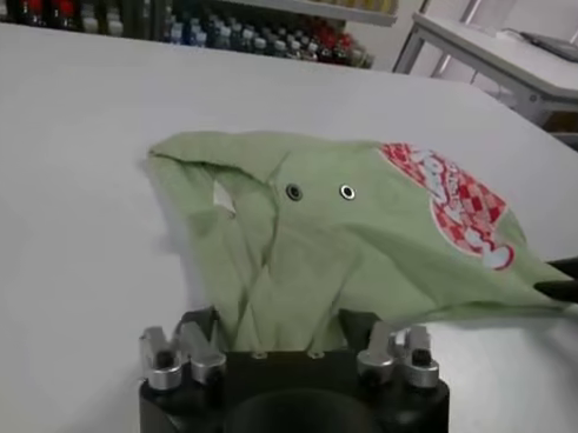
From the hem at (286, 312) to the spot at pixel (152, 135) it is 0.226 m.
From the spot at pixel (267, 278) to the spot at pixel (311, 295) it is 0.030 m.
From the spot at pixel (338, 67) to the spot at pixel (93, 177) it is 0.493 m.
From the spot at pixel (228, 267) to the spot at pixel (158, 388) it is 0.110 m.
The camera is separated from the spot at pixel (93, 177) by 0.297 m.
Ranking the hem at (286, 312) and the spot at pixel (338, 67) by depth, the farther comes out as the spot at pixel (338, 67).
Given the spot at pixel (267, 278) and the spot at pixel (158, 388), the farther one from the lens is the spot at pixel (267, 278).
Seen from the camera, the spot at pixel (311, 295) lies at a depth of 0.250 m.
